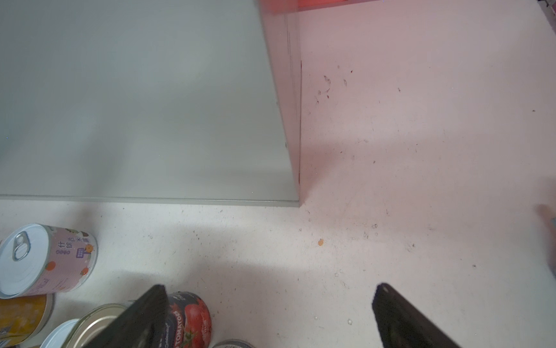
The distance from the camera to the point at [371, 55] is thirty-four centimetres.
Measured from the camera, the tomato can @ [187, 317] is twenty-one centimetres away.
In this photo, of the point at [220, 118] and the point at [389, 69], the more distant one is the point at [389, 69].
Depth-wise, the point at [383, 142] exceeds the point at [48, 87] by nineteen centimetres.
